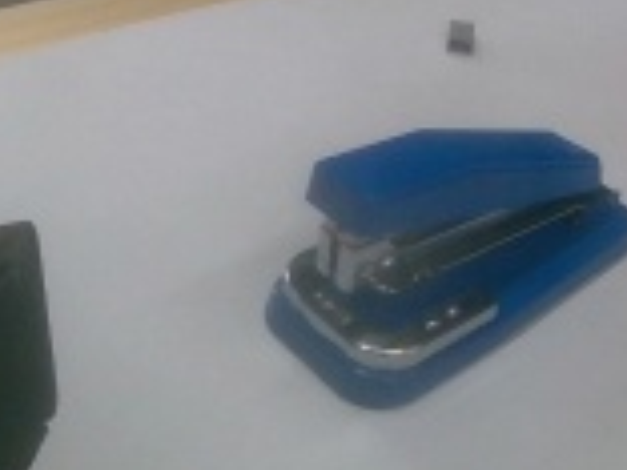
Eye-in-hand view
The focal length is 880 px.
From where the picture was taken, the stapler at column 452, row 251 is about twenty-six centimetres away.
Point column 480, row 54 appears at a camera distance of forty-three centimetres.
From the viewpoint of this photo, point column 118, row 463 is twenty-two centimetres away.
Compared with point column 34, row 367, point column 604, row 359 is farther from the lens by eighteen centimetres.
From the viewpoint of this photo, point column 371, row 427 is twenty-four centimetres away.
From where the picture was taken, point column 387, row 335 is about twenty-four centimetres away.
Point column 440, row 174 lies at roughly twenty-four centimetres from the camera.
Between point column 371, row 427 and the stapler at column 452, row 251, the distance is six centimetres.
